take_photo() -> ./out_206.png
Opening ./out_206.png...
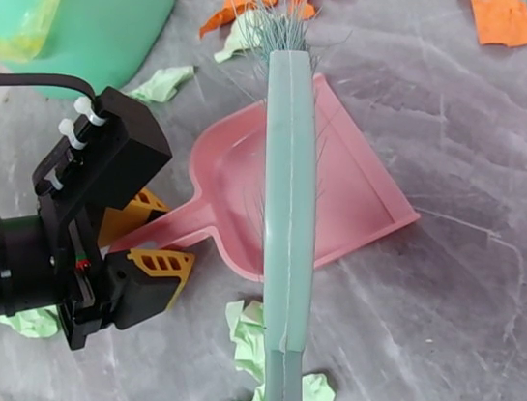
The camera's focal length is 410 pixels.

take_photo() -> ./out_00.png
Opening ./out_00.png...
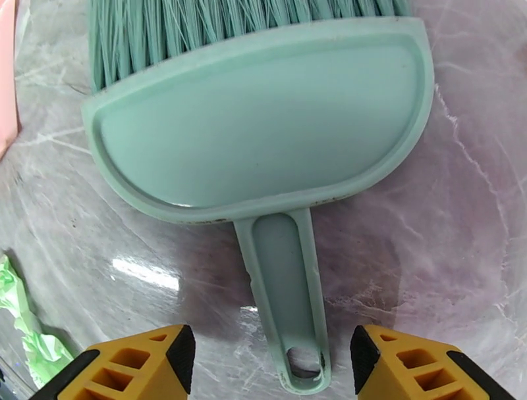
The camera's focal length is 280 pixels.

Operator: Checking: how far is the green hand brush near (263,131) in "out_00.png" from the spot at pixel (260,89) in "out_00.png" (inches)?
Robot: 0.5
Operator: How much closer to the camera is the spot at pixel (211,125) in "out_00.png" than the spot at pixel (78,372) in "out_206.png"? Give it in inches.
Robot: 9.1
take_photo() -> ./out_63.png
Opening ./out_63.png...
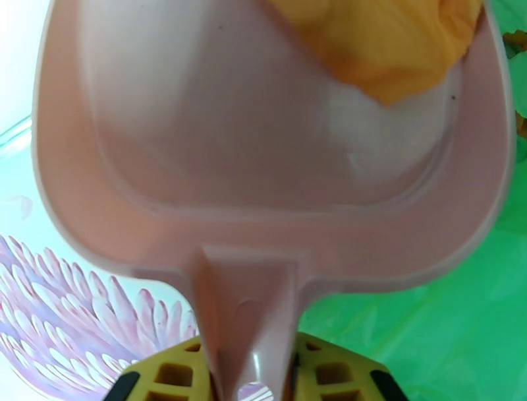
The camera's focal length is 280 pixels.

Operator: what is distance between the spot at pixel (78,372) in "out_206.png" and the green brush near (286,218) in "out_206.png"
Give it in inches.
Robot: 12.5
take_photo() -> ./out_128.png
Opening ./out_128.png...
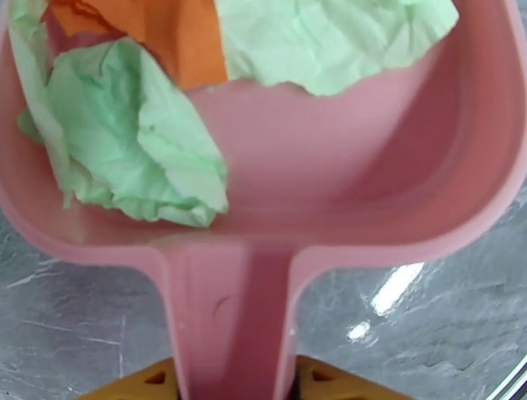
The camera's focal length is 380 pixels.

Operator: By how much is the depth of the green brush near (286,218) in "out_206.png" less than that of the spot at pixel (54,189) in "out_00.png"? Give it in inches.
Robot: 0.9
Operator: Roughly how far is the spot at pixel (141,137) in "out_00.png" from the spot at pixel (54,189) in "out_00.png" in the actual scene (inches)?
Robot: 2.5
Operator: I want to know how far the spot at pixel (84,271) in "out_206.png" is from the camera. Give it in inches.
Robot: 8.3
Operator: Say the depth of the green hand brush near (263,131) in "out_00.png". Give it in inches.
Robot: 2.9
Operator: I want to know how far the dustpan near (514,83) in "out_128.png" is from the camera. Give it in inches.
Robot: 2.5
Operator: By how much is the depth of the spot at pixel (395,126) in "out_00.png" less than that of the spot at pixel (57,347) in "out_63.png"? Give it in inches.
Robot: 8.2
